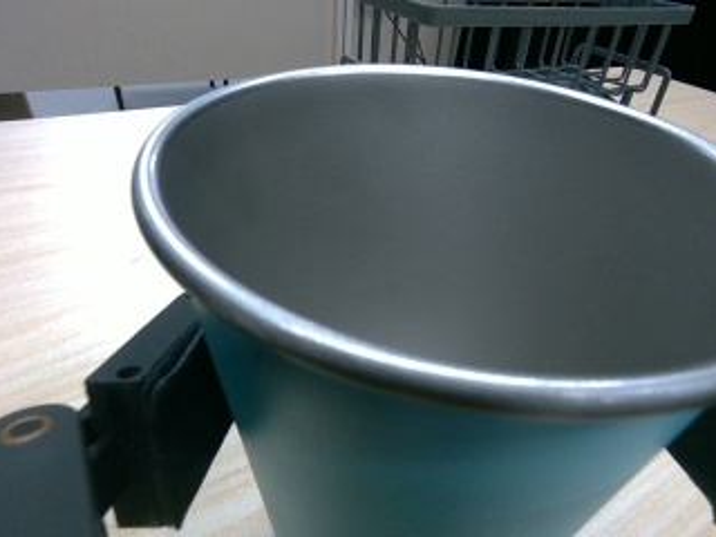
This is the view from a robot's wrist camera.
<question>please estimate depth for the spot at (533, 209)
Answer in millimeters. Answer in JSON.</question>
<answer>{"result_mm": 98}</answer>
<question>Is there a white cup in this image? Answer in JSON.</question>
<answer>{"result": false}</answer>
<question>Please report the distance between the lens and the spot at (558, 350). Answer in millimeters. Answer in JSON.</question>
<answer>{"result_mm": 95}</answer>
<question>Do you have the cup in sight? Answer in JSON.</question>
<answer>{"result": true}</answer>
